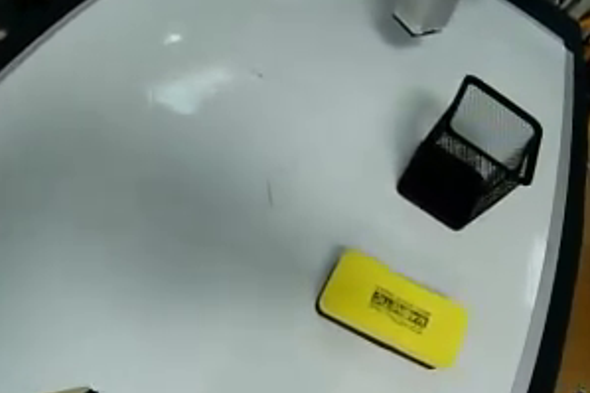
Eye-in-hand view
Is the eraser skinnier than 7.6 cm?
a. Yes b. No

a

Does the eraser have to move left or right to be centred horizontally in the picture?
a. left b. right

a

